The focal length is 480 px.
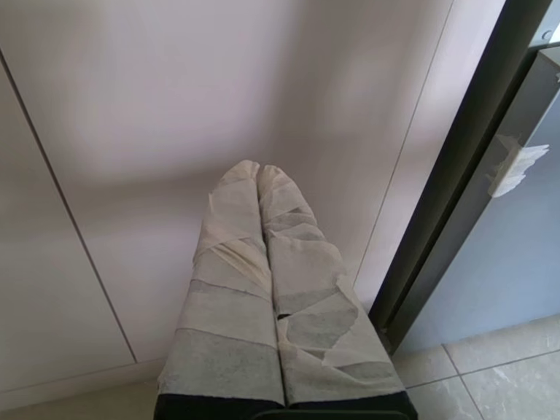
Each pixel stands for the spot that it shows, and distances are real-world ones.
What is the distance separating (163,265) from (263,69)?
37.2 cm

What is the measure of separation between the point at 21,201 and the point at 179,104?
0.230m

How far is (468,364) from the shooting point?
1.183 metres

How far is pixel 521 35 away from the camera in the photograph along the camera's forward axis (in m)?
0.595

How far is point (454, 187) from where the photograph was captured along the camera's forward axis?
77.3cm

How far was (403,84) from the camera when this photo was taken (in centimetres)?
60.4

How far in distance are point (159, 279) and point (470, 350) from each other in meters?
0.800

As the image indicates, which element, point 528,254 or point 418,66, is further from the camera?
point 528,254

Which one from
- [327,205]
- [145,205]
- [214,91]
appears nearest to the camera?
[214,91]

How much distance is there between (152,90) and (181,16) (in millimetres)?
86

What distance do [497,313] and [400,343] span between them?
0.215 metres

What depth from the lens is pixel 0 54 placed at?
1.335 ft

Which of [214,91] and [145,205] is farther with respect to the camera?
[145,205]

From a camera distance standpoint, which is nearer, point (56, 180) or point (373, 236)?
point (56, 180)

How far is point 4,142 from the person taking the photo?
0.476 metres

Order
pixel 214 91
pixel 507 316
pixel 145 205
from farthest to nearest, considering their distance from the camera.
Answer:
pixel 507 316 > pixel 145 205 > pixel 214 91

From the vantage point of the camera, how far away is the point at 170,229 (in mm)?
678

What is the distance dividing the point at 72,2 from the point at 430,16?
0.368 m

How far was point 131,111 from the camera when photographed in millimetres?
500

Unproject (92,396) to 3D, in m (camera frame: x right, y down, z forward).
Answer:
(-0.431, 0.429, 1.056)

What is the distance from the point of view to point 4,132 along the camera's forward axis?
466 mm

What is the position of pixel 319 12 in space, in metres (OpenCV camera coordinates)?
(0.037, -0.198, 0.486)

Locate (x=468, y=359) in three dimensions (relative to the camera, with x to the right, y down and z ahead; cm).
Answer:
(43.1, 34.9, 118.7)
